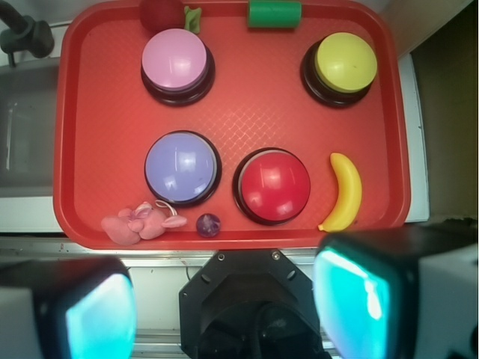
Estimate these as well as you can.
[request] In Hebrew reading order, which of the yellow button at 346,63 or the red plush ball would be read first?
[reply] The yellow button.
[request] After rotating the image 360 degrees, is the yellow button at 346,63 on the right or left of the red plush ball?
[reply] Right.
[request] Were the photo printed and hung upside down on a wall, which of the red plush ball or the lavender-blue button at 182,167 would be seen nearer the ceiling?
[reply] The lavender-blue button.
